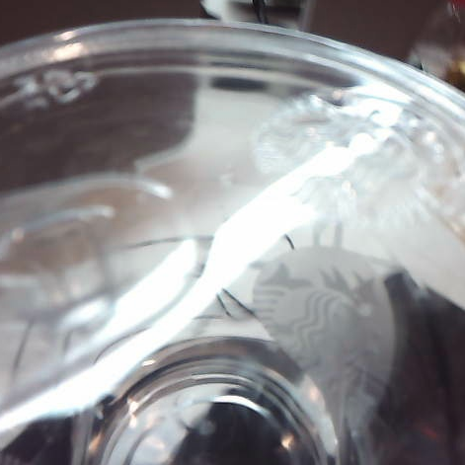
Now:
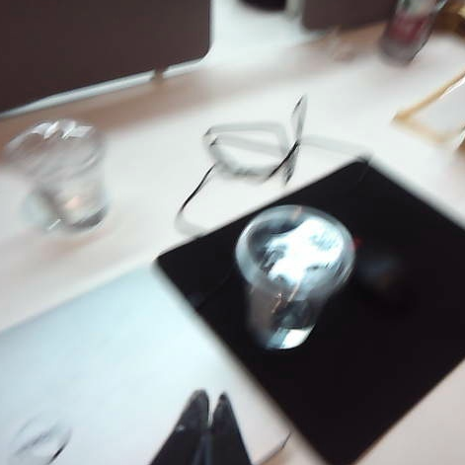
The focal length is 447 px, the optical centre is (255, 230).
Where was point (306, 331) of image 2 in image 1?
out of view
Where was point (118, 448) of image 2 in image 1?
out of view
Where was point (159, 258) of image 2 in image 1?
out of view
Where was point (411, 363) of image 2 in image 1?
out of view
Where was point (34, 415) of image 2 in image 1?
out of view
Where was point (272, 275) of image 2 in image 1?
out of view
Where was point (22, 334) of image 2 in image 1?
out of view
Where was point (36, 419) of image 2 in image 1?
out of view
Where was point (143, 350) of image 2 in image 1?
out of view
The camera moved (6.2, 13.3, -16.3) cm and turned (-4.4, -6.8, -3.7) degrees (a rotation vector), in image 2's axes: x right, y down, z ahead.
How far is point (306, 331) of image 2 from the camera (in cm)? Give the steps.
Match in image 1: out of view, so can't triangulate
Depth by eye ≈ 42.7 cm
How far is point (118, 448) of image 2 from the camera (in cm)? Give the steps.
Match in image 1: out of view, so can't triangulate
Depth by eye ≈ 35.5 cm
